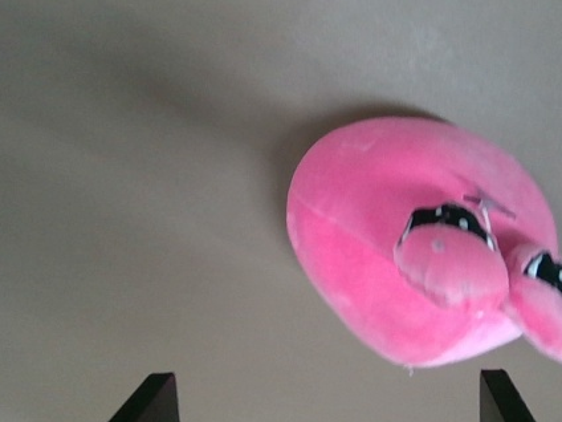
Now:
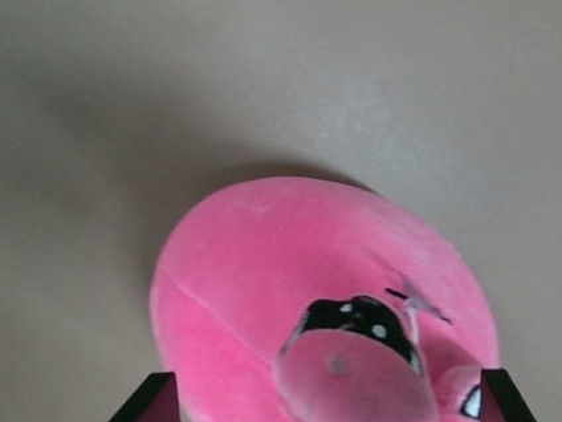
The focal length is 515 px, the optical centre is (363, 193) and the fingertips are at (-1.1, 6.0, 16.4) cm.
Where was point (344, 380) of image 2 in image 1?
[444, 255]
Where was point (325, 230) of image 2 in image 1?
[414, 157]
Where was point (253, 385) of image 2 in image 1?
[378, 270]
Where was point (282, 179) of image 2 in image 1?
[375, 121]
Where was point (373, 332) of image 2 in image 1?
[459, 224]
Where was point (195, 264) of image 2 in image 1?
[321, 192]
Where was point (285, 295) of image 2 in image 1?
[392, 208]
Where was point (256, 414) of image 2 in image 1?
[382, 289]
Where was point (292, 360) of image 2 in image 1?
[407, 247]
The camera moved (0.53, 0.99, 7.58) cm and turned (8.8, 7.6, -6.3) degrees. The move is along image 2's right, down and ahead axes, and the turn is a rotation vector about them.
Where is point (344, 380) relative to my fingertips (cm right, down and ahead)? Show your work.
Same point in image 1: (444, 255)
Lens distortion: small
Without the rotation = (444, 255) rotated by (-8.8, -7.6, 6.3) degrees = (365, 341)
Disparity in y = 341 - 380 = -39 px
Pixels from centre = 341 - 193 = 148 px
Depth = (focal length × move down - pixels from centre × move ahead) / disparity = (515 × 0.99 - 148 × 7.58) / (-39) = (509.85 - 1121.84) / (-39) = -611.99 / (-39) = 15.7 cm
Right of the camera = (x - centre x) × depth / focal length = (344 - 363) × 15.7 / 515 = -0.6 cm
Down from the camera = (y - centre y) × depth / focal length = (380 - 193) × 15.7 / 515 = 5.7 cm
From the fingertips = (right, down, depth) - fingertips = (-0.6, 5.7, 15.7) - (-1.1, 6.0, 16.4) = (0.5, -0.3, -0.7) cm
Between the fingers? yes
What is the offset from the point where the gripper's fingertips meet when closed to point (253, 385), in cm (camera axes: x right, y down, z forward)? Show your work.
Same point in image 1: (378, 270)
Lens distortion: small
Without the rotation = (378, 270) rotated by (-8.8, -7.6, 6.3) degrees = (295, 352)
Disparity in x = 295 - 253 = 42 px
Pixels from centre = 295 - 363 = -68 px
Depth = (focal length × move right - pixels from centre × move ahead) / disparity = (515 × 0.53 - (-68) × 7.58) / 42 = (272.95 - (-515.44)) / 42 = 788.39 / 42 = 18.8 cm
Right of the camera = (x - centre x) × depth / focal length = (253 - 363) × 18.8 / 515 = -4.0 cm
Down from the camera = (y - centre y) × depth / focal length = (385 - 193) × 18.8 / 515 = 7.0 cm
From the fingertips = (right, down, depth) - fingertips = (-4.0, 7.0, 18.8) - (-1.1, 6.0, 16.4) = (-2.9, 1.0, 2.4) cm
Between the fingers? no
